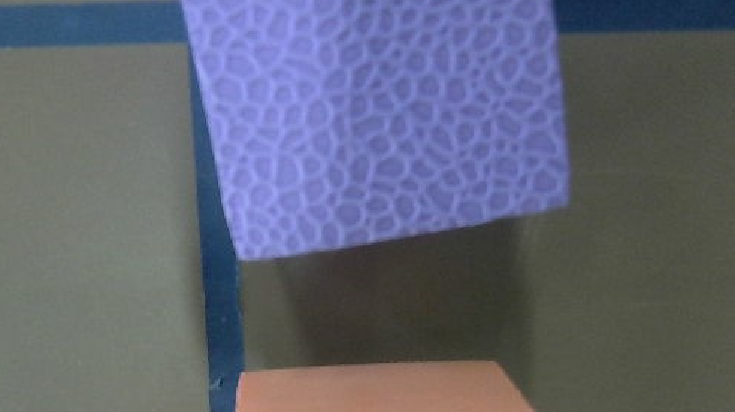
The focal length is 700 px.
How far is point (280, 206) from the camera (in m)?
0.117
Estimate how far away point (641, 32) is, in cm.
17.1
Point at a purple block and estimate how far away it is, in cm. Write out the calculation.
Position in the image: (381, 85)
Edges: (205, 103), (557, 68)
Apparent size = sqrt((557 - 205)^2 + (103 - 68)^2) = 354 px
True size: about 5.7 cm
Distance = focal length * true size / apparent size = 700 * 5.7 / 354 = 11.3 cm
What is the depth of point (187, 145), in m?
0.177
